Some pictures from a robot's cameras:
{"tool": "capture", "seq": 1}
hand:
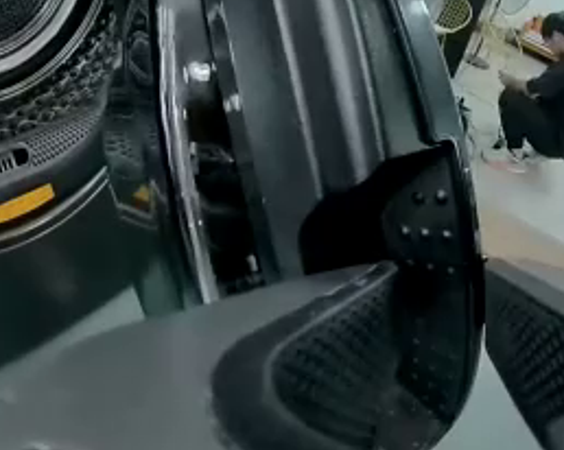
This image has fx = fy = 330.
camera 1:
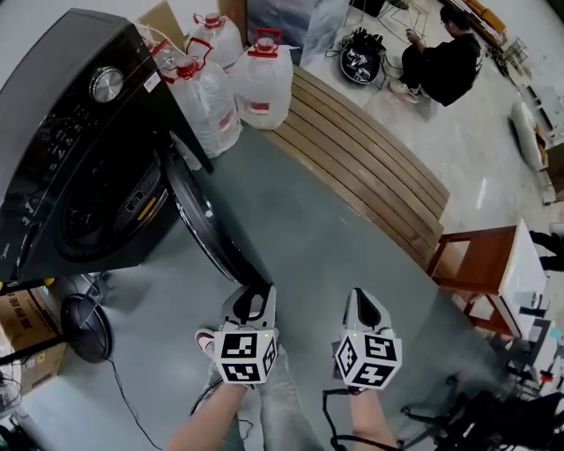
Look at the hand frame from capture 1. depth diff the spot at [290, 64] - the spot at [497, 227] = -96.6 cm
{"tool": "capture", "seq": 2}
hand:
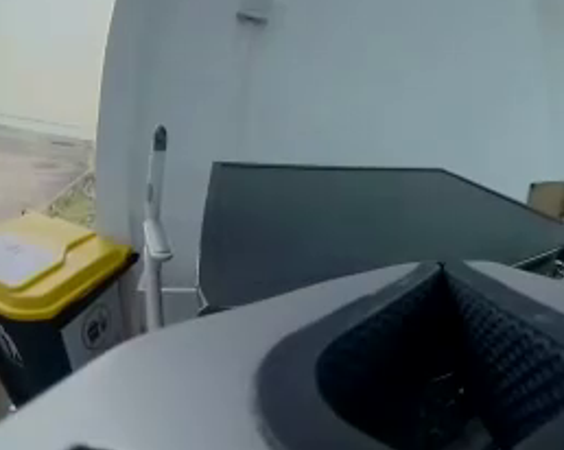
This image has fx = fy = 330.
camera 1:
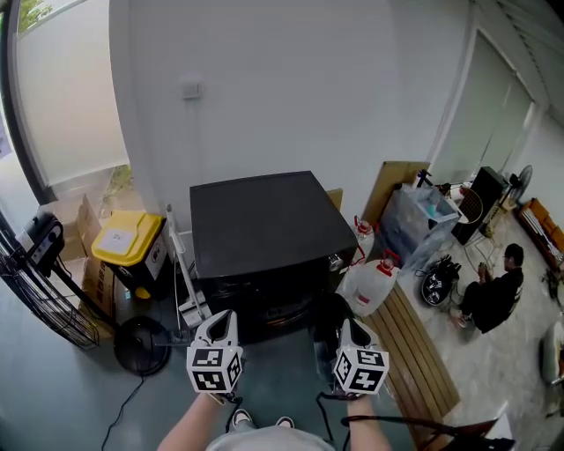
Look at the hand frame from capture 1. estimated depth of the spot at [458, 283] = 9.5 cm
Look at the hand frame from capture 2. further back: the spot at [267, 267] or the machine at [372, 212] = the machine at [372, 212]
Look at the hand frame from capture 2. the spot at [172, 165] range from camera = 98.3 cm
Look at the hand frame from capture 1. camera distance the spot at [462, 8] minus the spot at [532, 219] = 54.9 cm
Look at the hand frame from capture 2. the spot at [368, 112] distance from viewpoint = 100.2 cm
